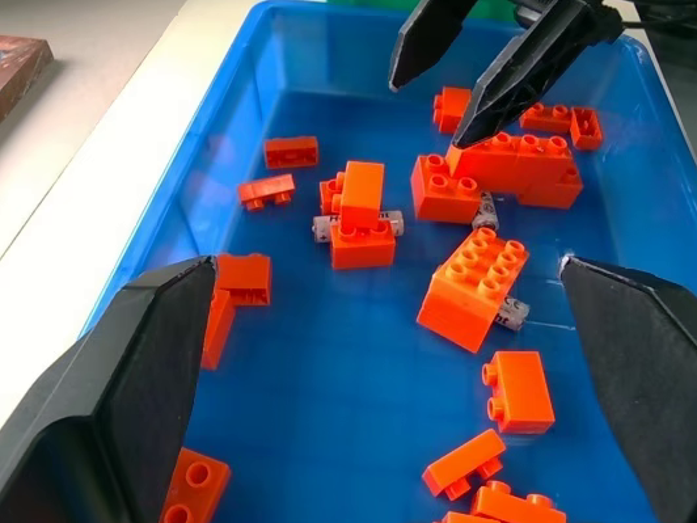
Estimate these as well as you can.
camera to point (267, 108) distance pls 314 mm
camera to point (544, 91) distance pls 214 mm
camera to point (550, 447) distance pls 202 mm
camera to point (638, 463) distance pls 78 mm
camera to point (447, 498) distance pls 189 mm
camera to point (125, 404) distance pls 63 mm
